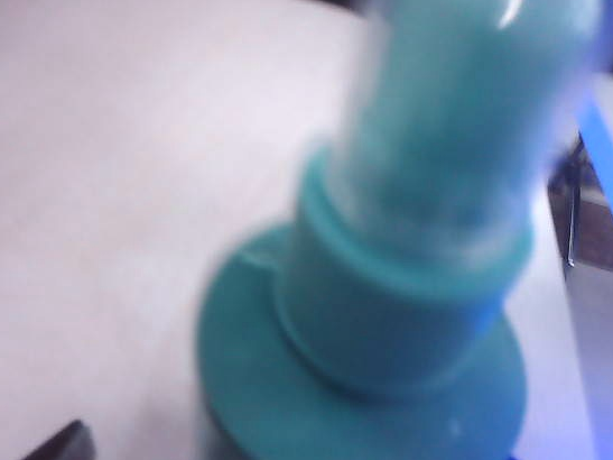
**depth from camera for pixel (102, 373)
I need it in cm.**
roughly 13.2 cm

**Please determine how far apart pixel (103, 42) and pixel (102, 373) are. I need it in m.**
roughly 0.177 m

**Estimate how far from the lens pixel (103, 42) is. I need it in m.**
roughly 0.247 m

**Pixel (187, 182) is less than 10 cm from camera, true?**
nope

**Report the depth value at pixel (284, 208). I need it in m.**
roughly 0.185 m

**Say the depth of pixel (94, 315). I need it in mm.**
roughly 143 mm

